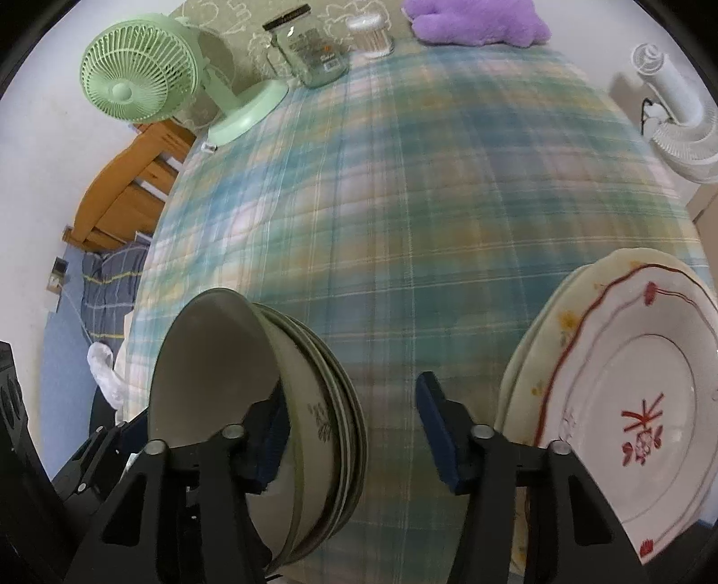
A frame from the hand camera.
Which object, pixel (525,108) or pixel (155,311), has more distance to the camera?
Pixel (155,311).

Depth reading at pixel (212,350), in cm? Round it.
14 centimeters.

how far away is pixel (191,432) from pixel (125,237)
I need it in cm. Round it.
113 centimeters.

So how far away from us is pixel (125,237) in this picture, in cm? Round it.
80 centimeters.

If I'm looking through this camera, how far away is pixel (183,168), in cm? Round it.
40 centimeters.

